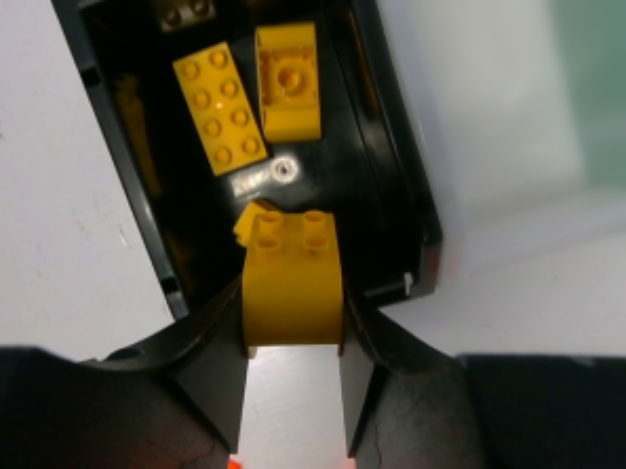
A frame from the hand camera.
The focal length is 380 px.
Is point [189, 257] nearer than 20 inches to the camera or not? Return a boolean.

True

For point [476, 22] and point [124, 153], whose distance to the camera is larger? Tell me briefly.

That would be point [476, 22].

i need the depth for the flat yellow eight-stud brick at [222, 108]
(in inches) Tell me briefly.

Around 8.1 inches.

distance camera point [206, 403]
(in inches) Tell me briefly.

Somewhere near 3.2 inches.

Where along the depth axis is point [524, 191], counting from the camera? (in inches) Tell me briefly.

8.9 inches from the camera.

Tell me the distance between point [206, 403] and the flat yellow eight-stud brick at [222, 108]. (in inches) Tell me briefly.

About 6.5 inches apart.

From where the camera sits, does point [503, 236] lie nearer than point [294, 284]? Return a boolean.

False

